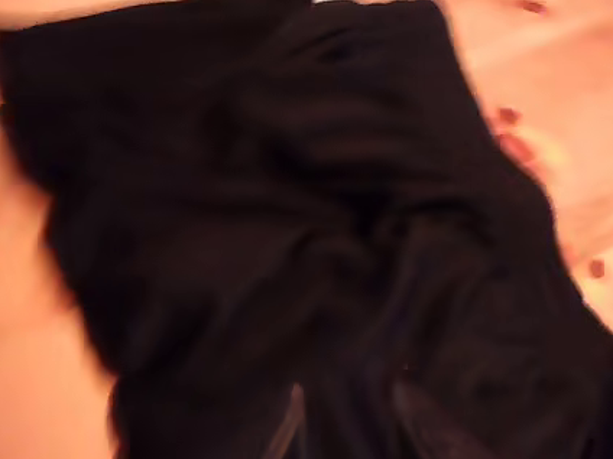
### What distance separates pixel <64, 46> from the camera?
0.364 m

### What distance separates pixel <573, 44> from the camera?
0.472 m

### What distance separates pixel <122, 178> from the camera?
0.327 m

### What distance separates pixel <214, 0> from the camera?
0.402 m

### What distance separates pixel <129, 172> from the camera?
0.329 m

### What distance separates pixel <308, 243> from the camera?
0.332 m

